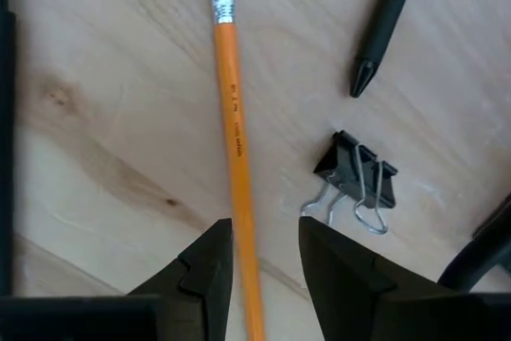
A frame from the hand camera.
Someone directly in front of the camera, looking back at it, wants to face the black binder clip. Should they turn left or right?
Answer: Left
If the camera turned toward the black binder clip and badly overshot, from which edge of the view would the black binder clip leave, right or left?
Answer: Left
